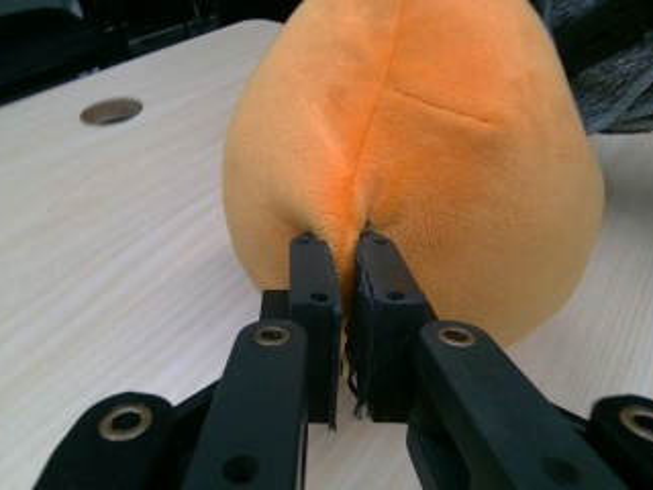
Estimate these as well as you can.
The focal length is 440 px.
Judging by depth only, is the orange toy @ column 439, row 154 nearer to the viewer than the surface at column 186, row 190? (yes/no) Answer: yes
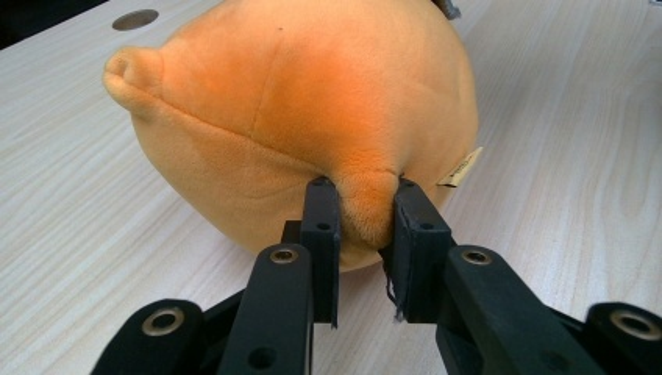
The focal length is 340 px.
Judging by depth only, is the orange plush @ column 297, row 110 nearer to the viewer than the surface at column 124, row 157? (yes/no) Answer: yes
